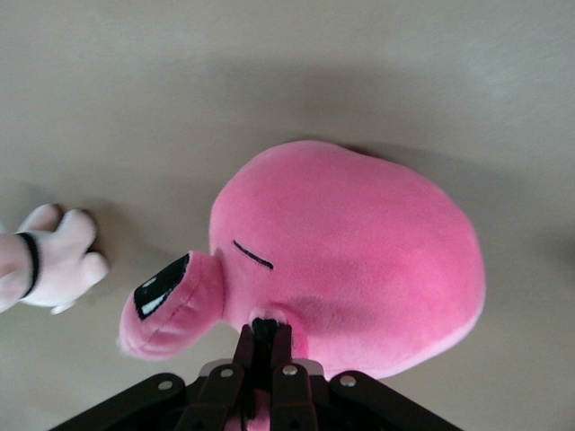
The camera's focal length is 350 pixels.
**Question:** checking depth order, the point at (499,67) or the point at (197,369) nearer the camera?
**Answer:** The point at (499,67).

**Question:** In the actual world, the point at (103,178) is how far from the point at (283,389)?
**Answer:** 37.2 cm.

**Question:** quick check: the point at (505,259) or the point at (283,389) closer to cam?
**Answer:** The point at (283,389).

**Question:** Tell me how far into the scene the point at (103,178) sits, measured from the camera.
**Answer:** 39.6 cm.

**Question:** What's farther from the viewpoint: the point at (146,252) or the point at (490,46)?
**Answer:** The point at (146,252).

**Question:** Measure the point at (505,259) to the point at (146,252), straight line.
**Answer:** 37.5 cm.

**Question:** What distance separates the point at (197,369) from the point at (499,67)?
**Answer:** 46.8 cm.

